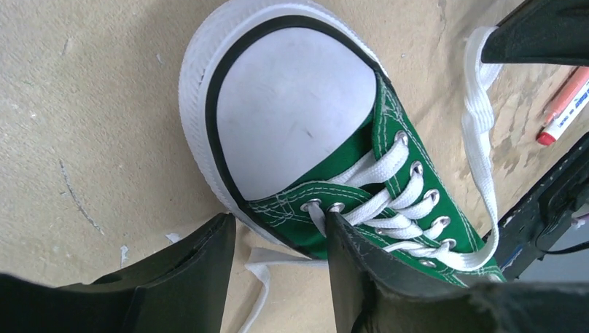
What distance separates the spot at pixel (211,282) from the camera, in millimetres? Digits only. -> 103
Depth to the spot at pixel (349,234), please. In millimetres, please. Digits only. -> 111
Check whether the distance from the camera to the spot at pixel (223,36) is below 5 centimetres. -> no
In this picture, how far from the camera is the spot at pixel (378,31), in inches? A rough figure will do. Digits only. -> 6
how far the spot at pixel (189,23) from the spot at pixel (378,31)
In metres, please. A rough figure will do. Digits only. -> 0.09
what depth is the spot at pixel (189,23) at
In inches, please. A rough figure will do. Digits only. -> 5
